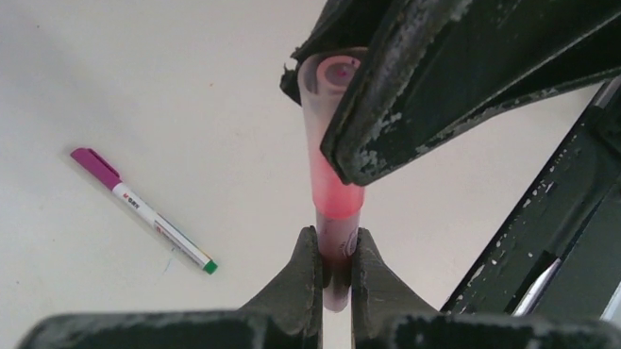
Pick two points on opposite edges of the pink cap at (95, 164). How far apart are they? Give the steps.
True size ≈ 4.2 cm
Opposite edges: (77, 148), (117, 184)
Size in the image = √((117 - 77)² + (184 - 148)²) = 54 px
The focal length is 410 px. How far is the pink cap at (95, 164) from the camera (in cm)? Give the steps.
Depth = focal length × true size / size in the image = 410 × 4.2 / 54 = 31.9 cm
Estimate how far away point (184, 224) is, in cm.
32.1
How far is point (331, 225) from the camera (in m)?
0.104
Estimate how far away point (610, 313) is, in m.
0.381
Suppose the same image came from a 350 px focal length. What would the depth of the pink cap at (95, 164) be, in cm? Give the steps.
Depth = focal length × true size / size in the image = 350 × 4.2 / 54 = 27.2 cm
